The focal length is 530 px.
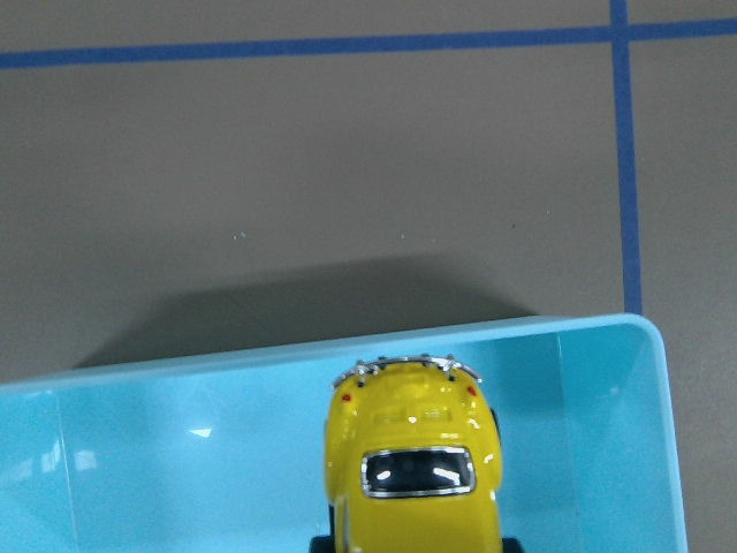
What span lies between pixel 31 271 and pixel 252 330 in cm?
13.9

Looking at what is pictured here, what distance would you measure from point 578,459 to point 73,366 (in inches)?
12.08

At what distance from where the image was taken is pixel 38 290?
1.052 feet

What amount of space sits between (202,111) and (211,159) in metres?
0.03

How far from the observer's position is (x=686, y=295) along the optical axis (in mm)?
318

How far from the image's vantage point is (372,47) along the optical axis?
1.044 feet

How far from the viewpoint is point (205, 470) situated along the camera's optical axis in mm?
318

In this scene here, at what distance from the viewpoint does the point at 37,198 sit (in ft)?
1.05

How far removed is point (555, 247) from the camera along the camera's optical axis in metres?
0.32

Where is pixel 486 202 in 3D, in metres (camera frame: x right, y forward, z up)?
(0.070, 0.317, 0.043)

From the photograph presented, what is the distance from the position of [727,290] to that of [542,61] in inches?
6.95

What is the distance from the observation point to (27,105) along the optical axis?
32.1 cm

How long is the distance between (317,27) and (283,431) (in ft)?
0.80

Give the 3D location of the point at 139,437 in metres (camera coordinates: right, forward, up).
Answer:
(-0.137, 0.318, -0.098)

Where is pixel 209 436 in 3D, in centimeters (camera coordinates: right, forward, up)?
(-9.6, 31.8, -9.7)

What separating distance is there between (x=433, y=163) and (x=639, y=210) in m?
0.13

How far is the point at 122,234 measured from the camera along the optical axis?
32.0 centimetres

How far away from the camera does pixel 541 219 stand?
317 millimetres
